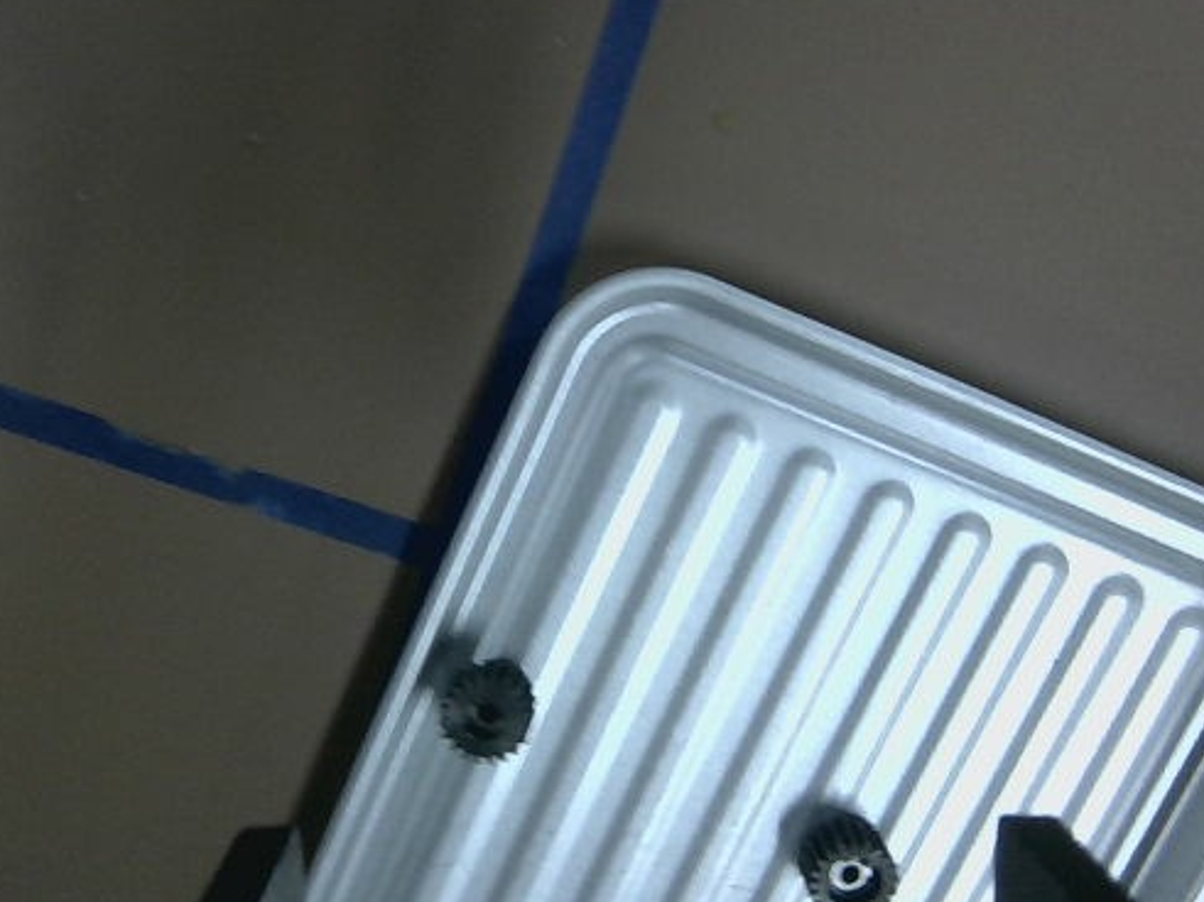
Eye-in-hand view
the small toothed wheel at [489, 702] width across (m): 0.02
